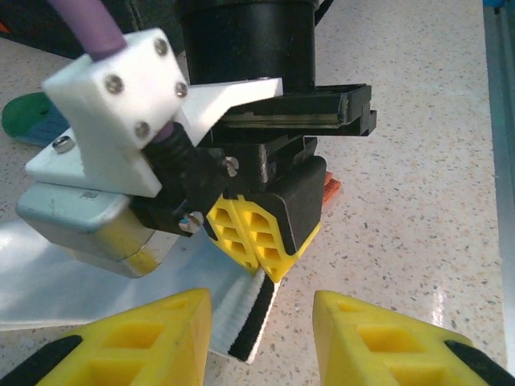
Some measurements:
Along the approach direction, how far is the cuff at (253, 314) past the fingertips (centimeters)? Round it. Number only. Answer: 5
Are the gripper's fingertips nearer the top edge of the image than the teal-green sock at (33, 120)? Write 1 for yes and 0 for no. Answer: 0
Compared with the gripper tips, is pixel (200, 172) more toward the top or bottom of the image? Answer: top
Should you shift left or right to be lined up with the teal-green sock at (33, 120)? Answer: left
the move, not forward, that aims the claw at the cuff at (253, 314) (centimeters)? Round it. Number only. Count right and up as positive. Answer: 0, -6
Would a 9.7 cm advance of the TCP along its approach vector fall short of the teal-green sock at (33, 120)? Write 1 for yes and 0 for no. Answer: 1
